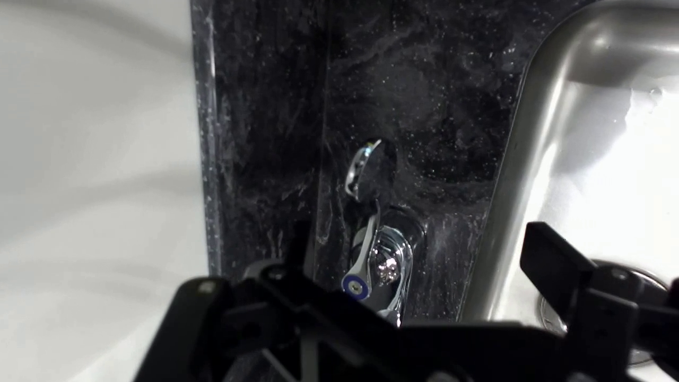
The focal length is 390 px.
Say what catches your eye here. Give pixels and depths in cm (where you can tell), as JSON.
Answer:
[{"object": "chrome lever", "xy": [366, 255], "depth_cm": 21.7}, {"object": "blue-ringed cap", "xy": [355, 286]}]

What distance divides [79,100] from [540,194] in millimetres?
342

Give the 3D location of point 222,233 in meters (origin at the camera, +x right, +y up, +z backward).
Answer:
(-0.063, -0.022, -0.205)

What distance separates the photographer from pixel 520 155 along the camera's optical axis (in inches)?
12.77

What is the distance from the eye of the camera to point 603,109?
1.008 feet

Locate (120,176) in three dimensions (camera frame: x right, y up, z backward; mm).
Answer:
(-87, 6, -153)

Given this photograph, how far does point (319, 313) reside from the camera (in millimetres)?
90

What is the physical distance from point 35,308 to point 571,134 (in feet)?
1.178

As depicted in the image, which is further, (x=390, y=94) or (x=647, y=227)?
(x=647, y=227)

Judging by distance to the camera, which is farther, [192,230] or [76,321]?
[192,230]

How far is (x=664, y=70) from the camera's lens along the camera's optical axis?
0.287 m

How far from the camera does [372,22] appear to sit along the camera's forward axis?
0.234 m

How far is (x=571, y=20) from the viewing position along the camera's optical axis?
197 mm

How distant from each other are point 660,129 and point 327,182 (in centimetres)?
26.1

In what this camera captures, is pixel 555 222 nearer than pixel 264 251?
No

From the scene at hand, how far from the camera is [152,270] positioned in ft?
0.593

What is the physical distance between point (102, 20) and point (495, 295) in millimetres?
387

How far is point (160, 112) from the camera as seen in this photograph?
0.530 feet
